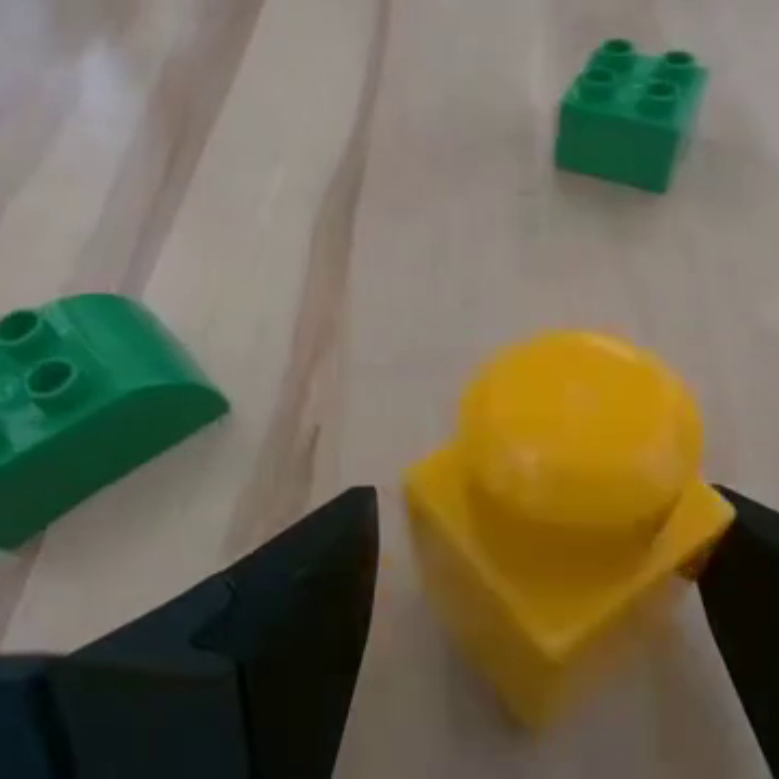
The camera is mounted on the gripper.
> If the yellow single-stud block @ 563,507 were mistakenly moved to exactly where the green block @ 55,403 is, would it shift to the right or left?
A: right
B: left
B
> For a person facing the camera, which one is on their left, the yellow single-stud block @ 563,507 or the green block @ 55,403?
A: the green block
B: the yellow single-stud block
B
